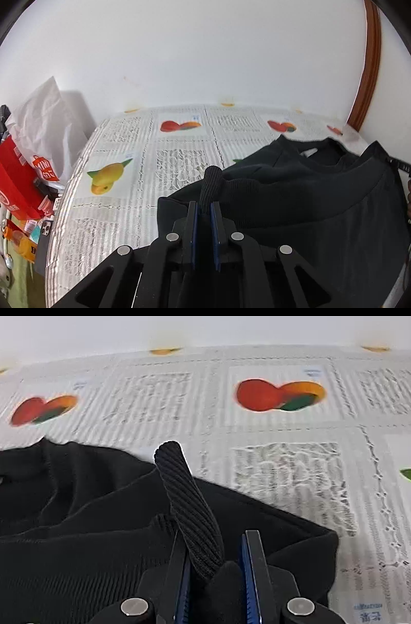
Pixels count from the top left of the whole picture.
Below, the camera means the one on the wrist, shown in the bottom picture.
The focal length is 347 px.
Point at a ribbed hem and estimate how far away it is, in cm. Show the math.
Pixel: (188, 501)
Endpoints: (173, 517), (207, 503)
Apparent size = √((207 − 173)² + (517 − 503)²) = 37 px
Real size ≈ 1.3 cm
Distance = focal length × real size / apparent size = 347 × 1.3 / 37 = 12.2 cm
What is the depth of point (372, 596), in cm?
16.3
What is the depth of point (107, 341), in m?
0.392
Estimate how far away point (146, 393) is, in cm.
32.8
